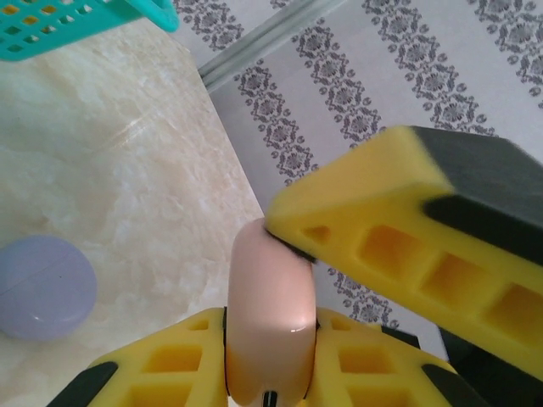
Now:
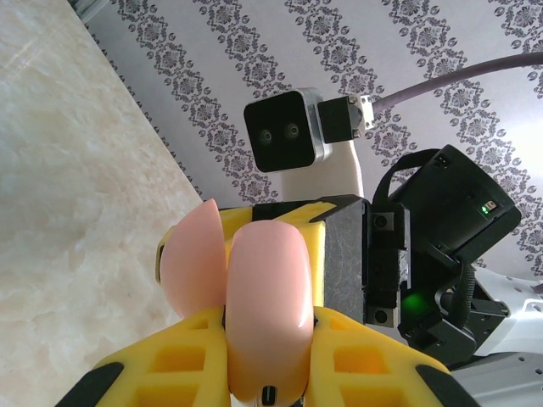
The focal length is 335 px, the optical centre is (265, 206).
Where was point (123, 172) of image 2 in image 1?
[229, 239]
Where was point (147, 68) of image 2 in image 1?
[256, 139]
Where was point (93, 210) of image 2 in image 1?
[199, 279]
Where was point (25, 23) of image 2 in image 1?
[166, 83]
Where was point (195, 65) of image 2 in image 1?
[306, 141]
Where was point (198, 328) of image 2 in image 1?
on the gripper
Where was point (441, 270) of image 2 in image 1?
out of view
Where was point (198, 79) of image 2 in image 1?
[307, 155]
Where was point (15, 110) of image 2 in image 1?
[144, 155]
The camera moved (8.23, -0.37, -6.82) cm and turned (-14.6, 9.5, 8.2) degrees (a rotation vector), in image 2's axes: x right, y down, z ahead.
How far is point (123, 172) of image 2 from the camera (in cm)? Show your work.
Same point in image 1: (229, 239)
Lens distortion: small
Without the rotation = (229, 239) rotated by (14.6, -9.5, -8.2) degrees = (170, 162)
Shift in x = 170 - 123 = 47 px
Pixels from centre = 170 - 265 = -95 px
Depth = (focal length * move right - pixels from centre * move ahead) / shift = (335 * 8.23 - (-95) * (-6.82)) / 47 = (2757.05 - 647.9) / 47 = 2109.15 / 47 = 44.9 cm
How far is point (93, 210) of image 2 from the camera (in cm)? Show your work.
Same point in image 1: (199, 279)
Lens distortion: small
Without the rotation = (199, 279) rotated by (14.6, -9.5, -8.2) degrees = (147, 207)
Shift in x = 147 - 93 = 54 px
Pixels from centre = 147 - 265 = -118 px
Depth = (focal length * move right - pixels from centre * move ahead) / shift = (335 * 8.23 - (-118) * (-6.82)) / 54 = (2757.05 - 804.76) / 54 = 1952.29 / 54 = 36.2 cm
